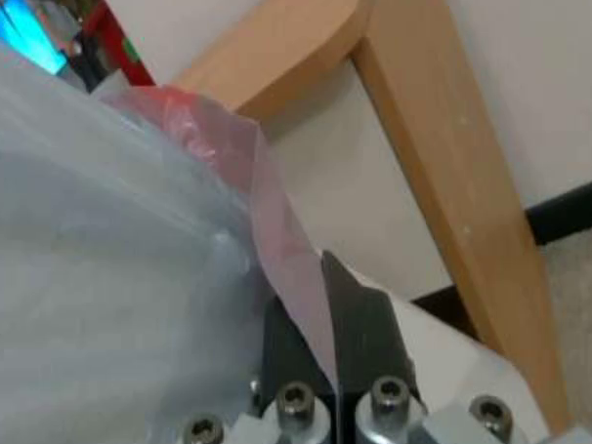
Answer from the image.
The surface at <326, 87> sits 30.1cm from the camera.
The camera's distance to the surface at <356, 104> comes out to 30.4cm.
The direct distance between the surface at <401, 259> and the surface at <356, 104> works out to 10.3cm.
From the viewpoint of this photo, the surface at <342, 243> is 36.5cm away.
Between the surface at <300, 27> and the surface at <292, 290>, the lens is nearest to the surface at <292, 290>.
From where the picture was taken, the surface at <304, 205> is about 35.5cm away.
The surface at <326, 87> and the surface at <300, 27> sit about 6.6cm from each other.
